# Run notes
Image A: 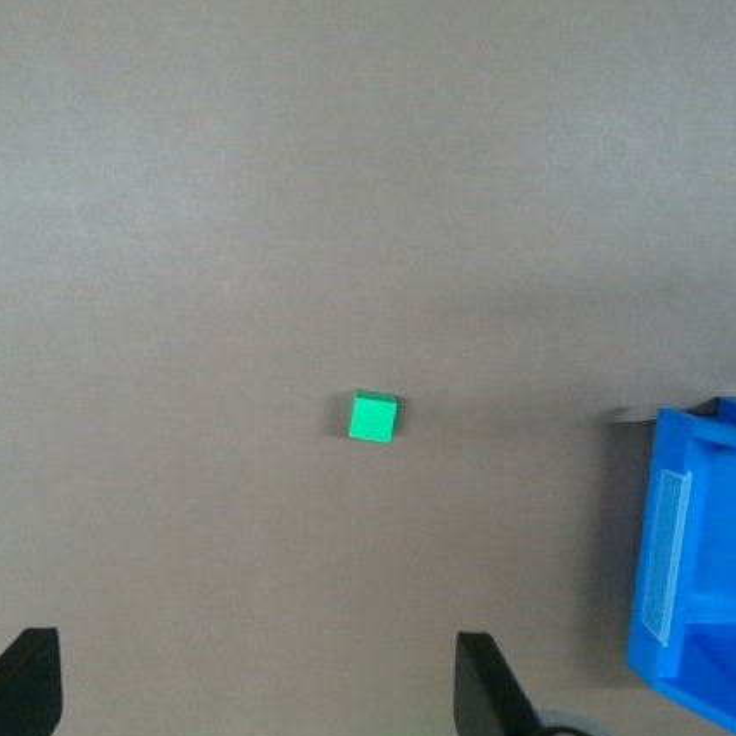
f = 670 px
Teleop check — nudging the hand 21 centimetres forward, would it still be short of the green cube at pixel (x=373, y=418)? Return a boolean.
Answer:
True
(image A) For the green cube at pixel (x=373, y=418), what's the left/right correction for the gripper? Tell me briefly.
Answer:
7.0 centimetres right, more or less.
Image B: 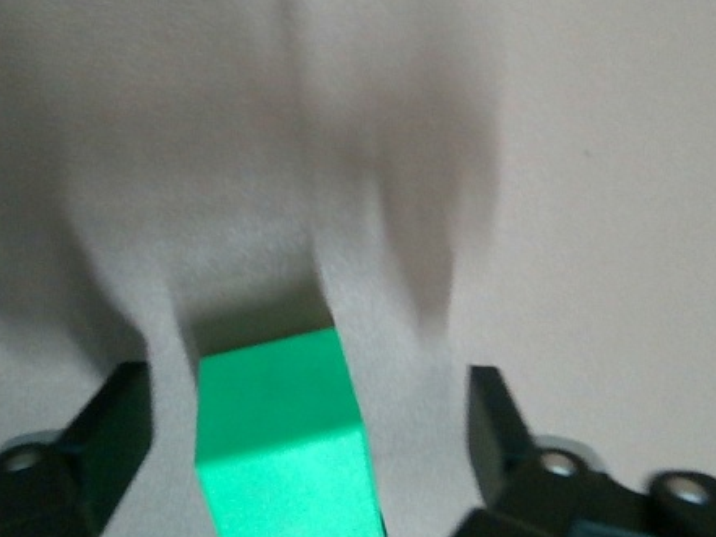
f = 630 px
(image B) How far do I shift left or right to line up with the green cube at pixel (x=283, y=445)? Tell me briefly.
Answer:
Approximately 0.3 centimetres left.
